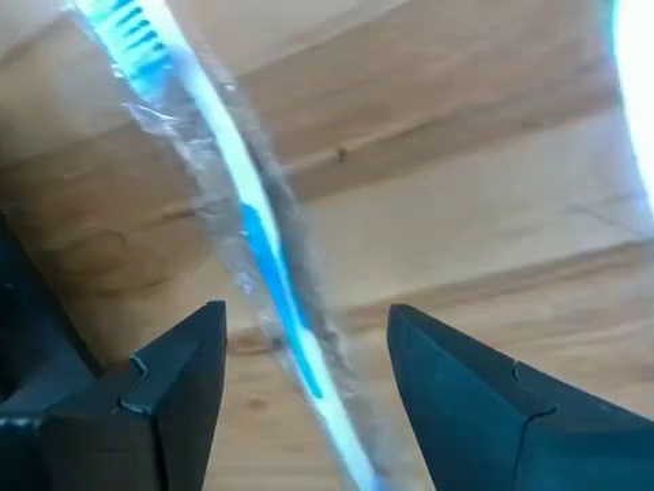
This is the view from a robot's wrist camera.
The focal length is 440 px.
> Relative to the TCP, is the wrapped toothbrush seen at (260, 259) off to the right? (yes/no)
No
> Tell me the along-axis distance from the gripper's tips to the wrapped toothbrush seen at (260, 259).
About 1.8 centimetres
